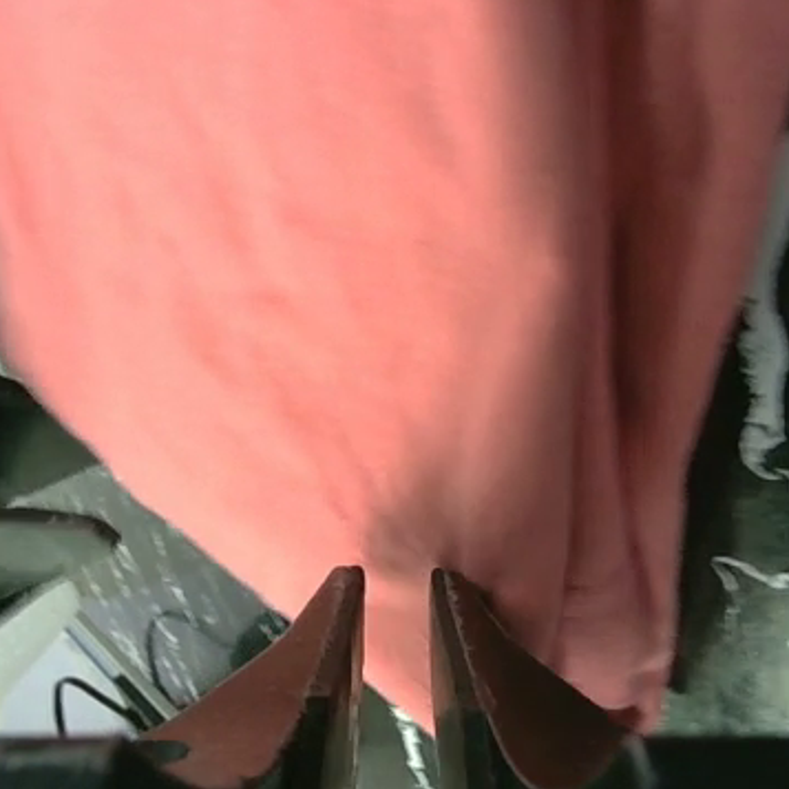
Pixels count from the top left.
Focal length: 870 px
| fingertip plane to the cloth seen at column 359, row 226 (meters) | 0.029 |
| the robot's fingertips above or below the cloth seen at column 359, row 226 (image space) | below |
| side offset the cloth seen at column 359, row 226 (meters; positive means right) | -0.005 |
